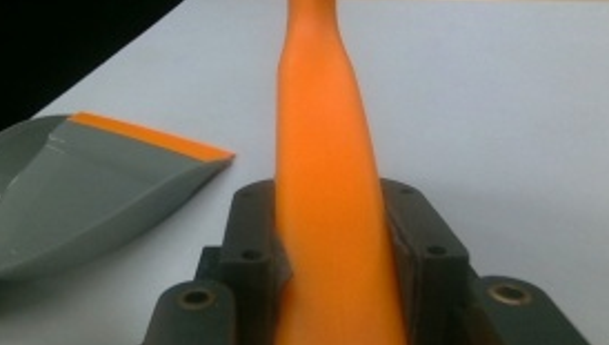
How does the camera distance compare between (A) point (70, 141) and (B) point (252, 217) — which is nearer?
(B) point (252, 217)

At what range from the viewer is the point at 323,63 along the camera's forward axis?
110 mm

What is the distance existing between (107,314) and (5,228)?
0.12 meters

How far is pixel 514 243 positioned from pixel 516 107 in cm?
8.5

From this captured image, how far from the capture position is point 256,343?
78 mm

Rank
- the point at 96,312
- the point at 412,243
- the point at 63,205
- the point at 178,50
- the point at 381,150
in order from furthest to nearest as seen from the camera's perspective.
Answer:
the point at 178,50 > the point at 63,205 > the point at 381,150 > the point at 96,312 > the point at 412,243

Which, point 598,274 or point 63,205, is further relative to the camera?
point 63,205

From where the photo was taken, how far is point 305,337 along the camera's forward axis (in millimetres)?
77

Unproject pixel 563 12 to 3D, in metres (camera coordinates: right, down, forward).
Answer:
(0.152, -0.094, 0.294)

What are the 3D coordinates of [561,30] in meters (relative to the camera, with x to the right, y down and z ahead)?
(0.145, -0.080, 0.283)

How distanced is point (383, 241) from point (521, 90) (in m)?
0.20

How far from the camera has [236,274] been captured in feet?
0.25

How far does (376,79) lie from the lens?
30.1 centimetres

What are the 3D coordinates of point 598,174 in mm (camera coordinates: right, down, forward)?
(120, 1, 203)

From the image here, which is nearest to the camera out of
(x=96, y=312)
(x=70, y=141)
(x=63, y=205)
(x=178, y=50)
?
(x=96, y=312)

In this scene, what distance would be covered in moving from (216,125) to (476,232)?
0.18m

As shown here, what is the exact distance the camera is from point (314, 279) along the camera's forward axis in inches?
3.25

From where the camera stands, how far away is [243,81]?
35.0 centimetres

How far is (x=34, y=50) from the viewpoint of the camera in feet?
2.90

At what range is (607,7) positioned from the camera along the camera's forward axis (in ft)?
0.94

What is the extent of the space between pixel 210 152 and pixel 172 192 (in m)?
0.04

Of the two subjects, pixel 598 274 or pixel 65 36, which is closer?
pixel 598 274

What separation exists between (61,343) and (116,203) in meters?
0.09
